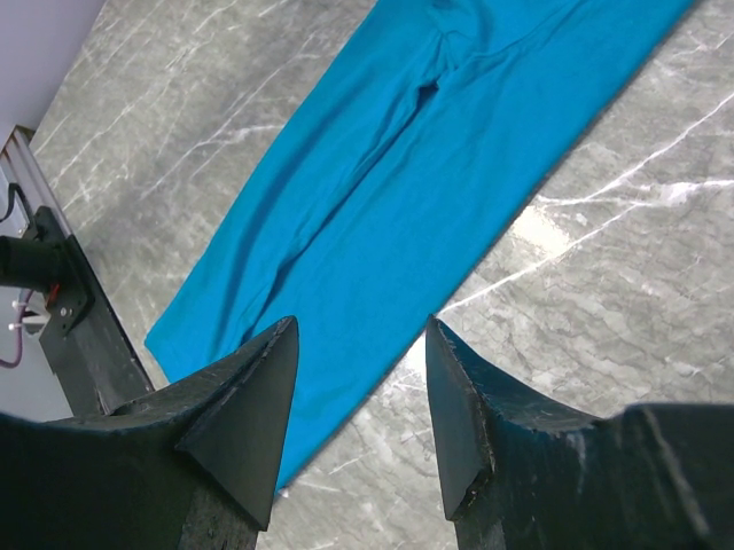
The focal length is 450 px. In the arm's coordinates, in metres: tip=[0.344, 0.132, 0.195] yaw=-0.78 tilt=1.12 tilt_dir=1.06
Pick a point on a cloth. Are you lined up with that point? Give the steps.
Cloth: pixel (450, 103)
Going straight down, the gripper lands at: (499, 342)
Gap right in the image ~ -0.025 m
Gap up in the image ~ 0.175 m
Image right, in the arm's axes = (cos(yaw), sin(yaw)) = (cos(-0.78), sin(-0.78)) = (0.711, -0.703)
Image up, in the arm's axes = (-sin(yaw), cos(yaw)) = (0.703, 0.711)
Move = gap right * image right + gap up * image up = -0.025 * (0.711, -0.703) + 0.175 * (0.703, 0.711) = (0.105, 0.142) m
Goal = tip + move = (0.344, 0.132) + (0.105, 0.142) = (0.449, 0.274) m
Distance to move = sqrt(0.105**2 + 0.142**2) = 0.177 m
Lined up (within 0.02 m)? 0.177 >= 0.02, so no
